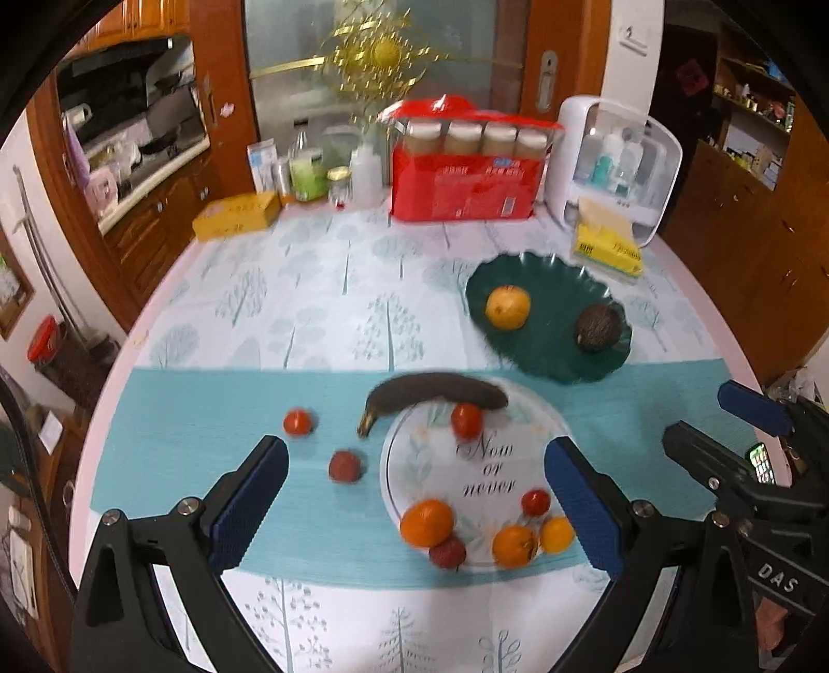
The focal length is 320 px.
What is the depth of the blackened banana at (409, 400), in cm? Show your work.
Actual size ≈ 13.1 cm
Edges: (364, 410), (492, 383)
Apparent size = sqrt((492 - 364)^2 + (410 - 383)^2) = 131 px
Distance from the camera = focal length * actual size / apparent size = 320 * 13.1 / 131 = 32.0 cm
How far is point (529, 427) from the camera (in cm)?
31.4
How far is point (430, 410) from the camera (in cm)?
32.7
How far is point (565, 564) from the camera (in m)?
0.222
